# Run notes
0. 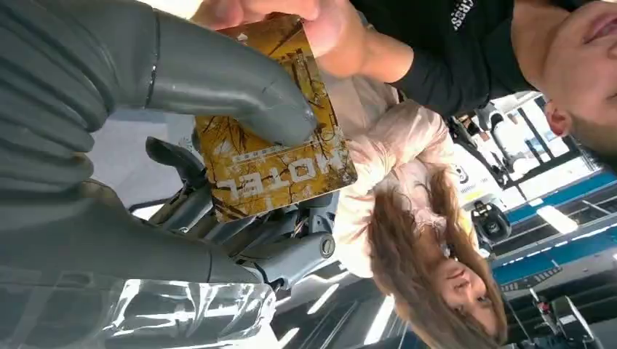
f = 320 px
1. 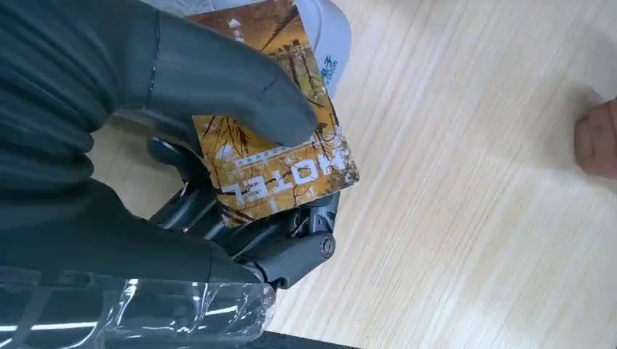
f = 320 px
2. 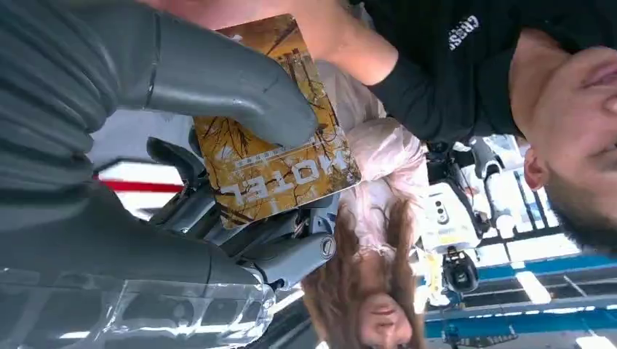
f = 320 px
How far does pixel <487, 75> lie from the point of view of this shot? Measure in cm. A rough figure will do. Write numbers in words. Forty-seven centimetres
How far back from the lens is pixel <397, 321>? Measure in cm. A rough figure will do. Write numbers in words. Sixty-two centimetres
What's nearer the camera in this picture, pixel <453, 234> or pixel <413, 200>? Pixel <413, 200>
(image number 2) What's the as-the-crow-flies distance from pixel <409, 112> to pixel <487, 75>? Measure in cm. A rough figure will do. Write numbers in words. Twelve centimetres
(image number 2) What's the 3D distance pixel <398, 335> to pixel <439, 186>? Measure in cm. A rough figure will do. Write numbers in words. One hundred thirty-three centimetres
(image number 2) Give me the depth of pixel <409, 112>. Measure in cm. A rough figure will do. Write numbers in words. Fifty-one centimetres
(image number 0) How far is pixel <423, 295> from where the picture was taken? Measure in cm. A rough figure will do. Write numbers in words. Seventy-two centimetres
